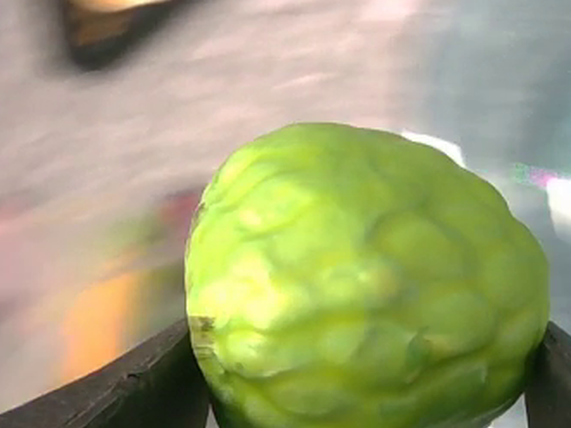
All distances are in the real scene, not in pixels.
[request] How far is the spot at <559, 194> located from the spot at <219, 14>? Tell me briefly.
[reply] That's roughly 29.1 cm.
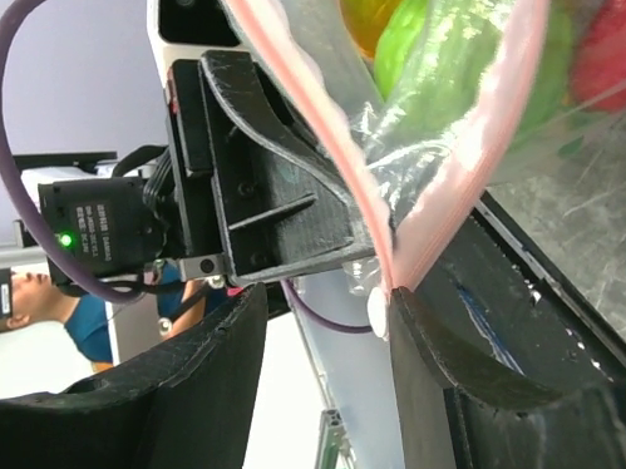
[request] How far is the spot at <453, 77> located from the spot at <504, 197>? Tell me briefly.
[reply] That's roughly 23.5 cm.
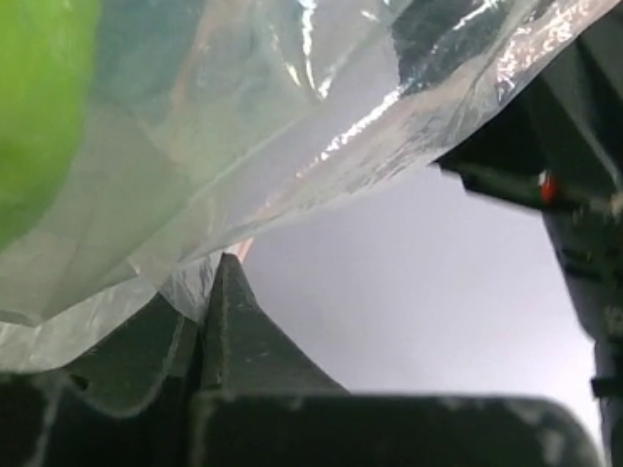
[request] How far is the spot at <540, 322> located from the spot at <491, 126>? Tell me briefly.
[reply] That's roughly 53.0 cm.
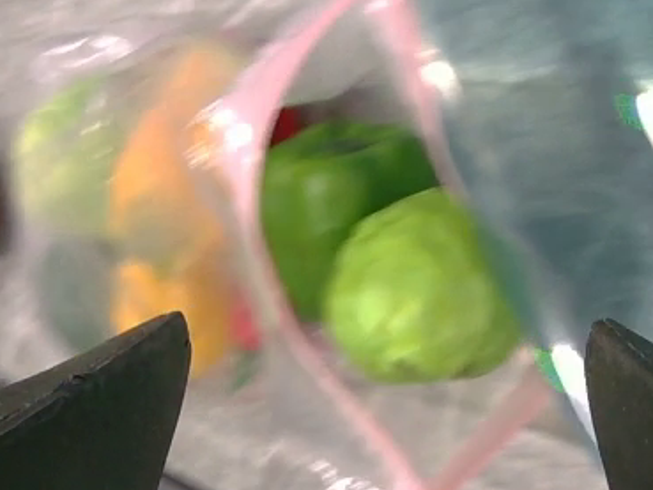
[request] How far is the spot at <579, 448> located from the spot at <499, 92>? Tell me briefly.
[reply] That's roughly 15.8 cm.
